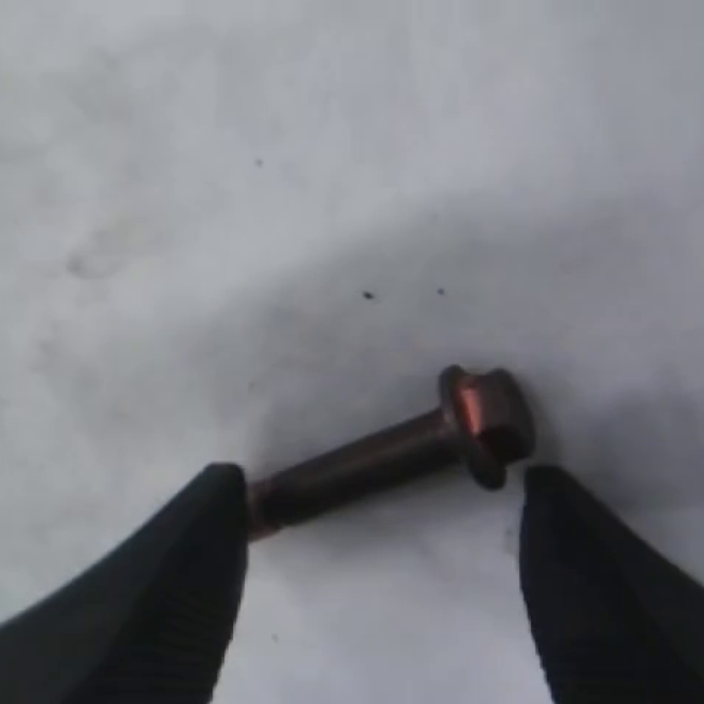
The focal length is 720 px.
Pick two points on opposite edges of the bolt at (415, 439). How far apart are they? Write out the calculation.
True size: about 4.3 cm
Edges: (294, 465), (531, 415)
Size in pixels = sqrt((531 - 294)^2 + (465 - 415)^2) = 242 px
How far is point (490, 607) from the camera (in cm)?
13.6
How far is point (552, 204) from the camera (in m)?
0.115
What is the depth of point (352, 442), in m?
0.127
